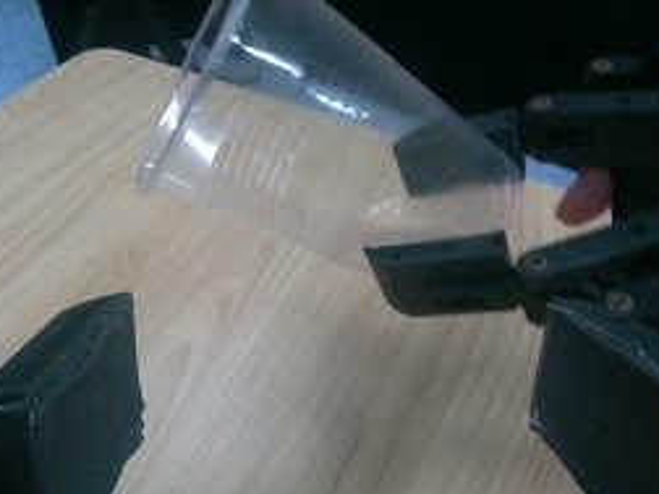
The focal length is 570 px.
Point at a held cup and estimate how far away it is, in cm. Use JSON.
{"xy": [320, 158], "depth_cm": 14.0}
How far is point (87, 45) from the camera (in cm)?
127.9
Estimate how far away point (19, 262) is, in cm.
31.7
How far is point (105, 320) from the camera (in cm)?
8.8
